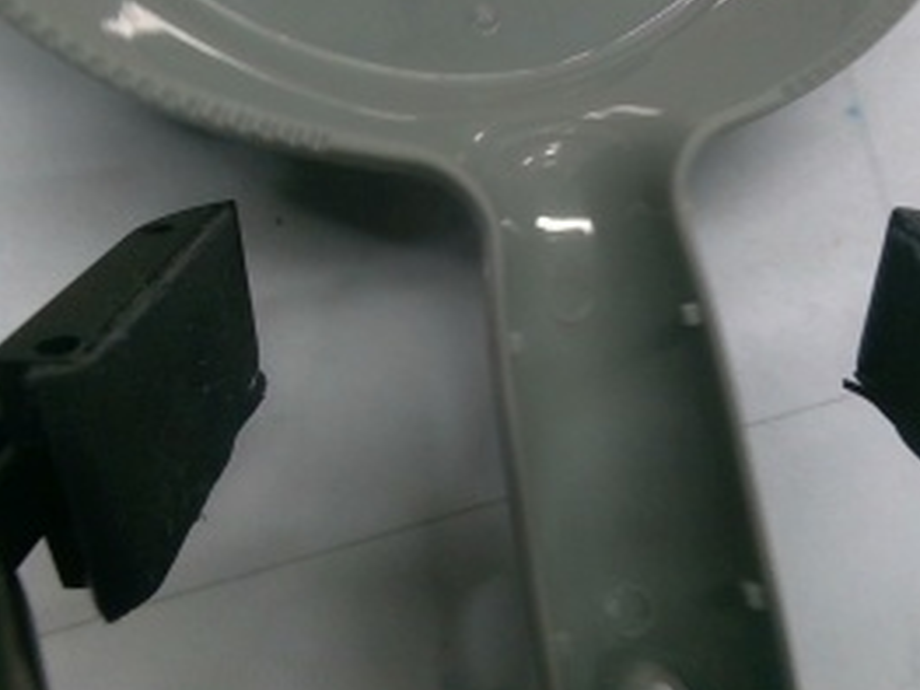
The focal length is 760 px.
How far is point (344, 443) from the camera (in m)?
0.116
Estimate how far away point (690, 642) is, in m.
0.074
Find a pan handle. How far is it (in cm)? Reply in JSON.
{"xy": [631, 485], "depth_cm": 8.0}
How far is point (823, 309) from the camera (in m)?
0.132
